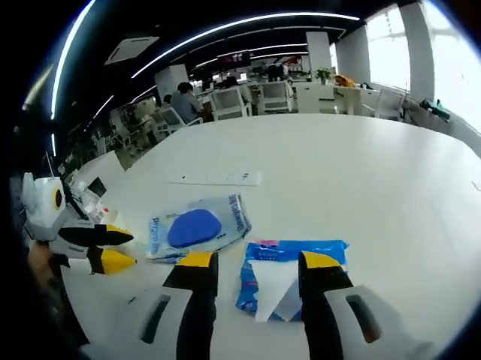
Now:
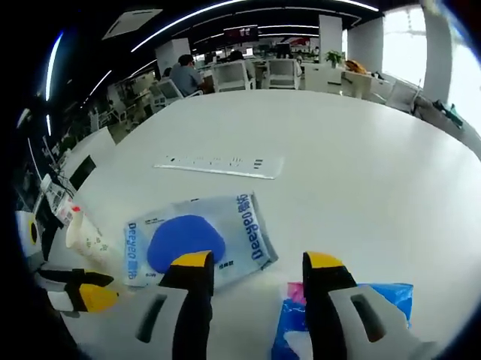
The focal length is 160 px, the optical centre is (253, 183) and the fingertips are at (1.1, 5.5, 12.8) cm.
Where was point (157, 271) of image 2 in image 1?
[174, 246]
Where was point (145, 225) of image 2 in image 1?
[166, 218]
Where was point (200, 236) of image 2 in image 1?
[205, 222]
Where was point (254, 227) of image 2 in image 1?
[238, 211]
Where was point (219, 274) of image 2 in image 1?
[216, 242]
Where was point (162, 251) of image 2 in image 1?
[179, 234]
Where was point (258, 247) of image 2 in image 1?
[240, 223]
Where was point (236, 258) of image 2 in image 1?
[227, 232]
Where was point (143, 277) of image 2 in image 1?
[164, 251]
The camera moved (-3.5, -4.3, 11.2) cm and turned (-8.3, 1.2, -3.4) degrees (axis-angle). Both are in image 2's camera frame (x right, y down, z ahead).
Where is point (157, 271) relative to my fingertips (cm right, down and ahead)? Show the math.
Match in image 1: (174, 246)
Lens distortion: too large to triangulate
Depth: about 15.3 cm
Right of the camera: about -12.2 cm
Down from the camera: about 11.2 cm
Offset = (right, down, depth) - fingertips = (-12.2, 11.2, 15.3) - (1.1, 5.5, 12.8) = (-13.3, 5.7, 2.5) cm
Would the fingertips close on that exact spot? no
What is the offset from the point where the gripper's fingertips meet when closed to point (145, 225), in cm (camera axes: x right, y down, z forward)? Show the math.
Match in image 1: (166, 218)
Lens distortion: too large to triangulate
Depth: about 19.9 cm
Right of the camera: about -16.6 cm
Down from the camera: about 6.4 cm
Offset = (right, down, depth) - fingertips = (-16.6, 6.4, 19.9) - (1.1, 5.5, 12.8) = (-17.7, 0.9, 7.1) cm
Would the fingertips close on that exact spot? no
